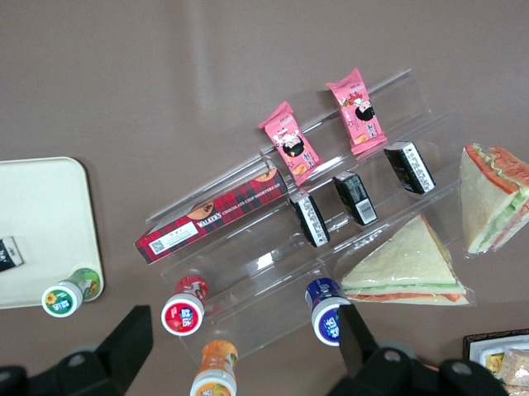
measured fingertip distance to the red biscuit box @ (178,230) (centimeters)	33.7
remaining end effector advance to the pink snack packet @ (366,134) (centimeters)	36.7
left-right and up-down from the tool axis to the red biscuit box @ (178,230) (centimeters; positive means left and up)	12.3, -3.4
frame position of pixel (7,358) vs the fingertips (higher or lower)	lower
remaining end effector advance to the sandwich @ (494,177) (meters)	0.215
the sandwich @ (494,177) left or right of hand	right
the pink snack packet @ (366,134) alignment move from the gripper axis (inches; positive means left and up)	-6.4, 4.3
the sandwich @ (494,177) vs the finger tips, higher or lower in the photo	higher
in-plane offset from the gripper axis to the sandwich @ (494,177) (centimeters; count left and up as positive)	-26.7, 5.0
